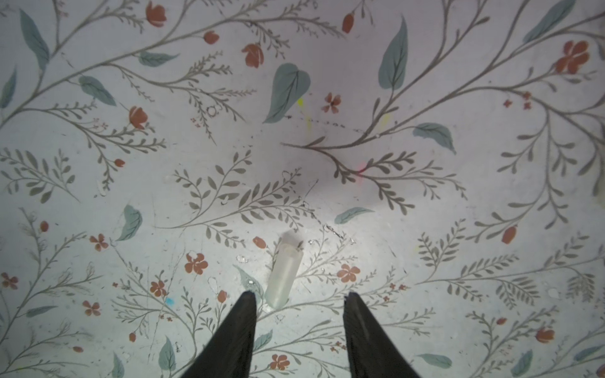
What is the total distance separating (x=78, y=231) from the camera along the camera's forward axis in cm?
14.5

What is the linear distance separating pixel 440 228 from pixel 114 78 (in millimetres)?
213

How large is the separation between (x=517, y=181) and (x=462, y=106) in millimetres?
55

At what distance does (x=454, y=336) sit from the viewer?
15.0cm

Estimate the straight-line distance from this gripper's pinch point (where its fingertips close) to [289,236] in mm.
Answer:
48

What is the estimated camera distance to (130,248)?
0.146 m

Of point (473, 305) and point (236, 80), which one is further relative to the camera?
point (473, 305)

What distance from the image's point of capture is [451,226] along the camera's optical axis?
0.132m

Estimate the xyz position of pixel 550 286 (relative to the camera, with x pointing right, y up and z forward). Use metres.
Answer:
(0.163, -0.063, 0.138)

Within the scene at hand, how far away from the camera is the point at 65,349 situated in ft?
0.554

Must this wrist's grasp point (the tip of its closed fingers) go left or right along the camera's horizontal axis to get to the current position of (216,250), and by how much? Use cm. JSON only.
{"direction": "left", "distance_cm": 5.6}

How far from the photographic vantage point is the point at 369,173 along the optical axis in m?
0.127

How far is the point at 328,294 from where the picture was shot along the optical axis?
147mm

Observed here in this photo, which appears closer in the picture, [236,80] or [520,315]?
[236,80]

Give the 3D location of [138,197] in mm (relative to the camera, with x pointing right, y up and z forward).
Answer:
(-106, -8, 138)

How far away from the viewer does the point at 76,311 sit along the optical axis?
16.0 cm

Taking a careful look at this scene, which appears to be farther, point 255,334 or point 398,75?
point 255,334

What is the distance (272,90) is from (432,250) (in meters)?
0.136

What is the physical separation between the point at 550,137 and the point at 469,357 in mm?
148

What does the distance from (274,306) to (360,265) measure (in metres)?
0.067

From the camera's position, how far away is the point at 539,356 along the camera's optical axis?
0.150 meters

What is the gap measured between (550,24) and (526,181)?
7.7cm

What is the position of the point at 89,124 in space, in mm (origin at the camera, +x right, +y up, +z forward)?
(-129, 34, 128)

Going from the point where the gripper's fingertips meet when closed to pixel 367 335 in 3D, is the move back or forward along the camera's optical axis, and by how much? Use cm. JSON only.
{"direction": "back", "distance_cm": 2.7}

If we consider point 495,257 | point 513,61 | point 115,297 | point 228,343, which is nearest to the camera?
point 228,343

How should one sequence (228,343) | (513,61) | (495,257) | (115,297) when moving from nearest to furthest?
(228,343), (513,61), (495,257), (115,297)

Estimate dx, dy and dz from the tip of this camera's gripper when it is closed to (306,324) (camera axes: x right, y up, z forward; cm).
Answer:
(0.5, -4.6, 5.9)
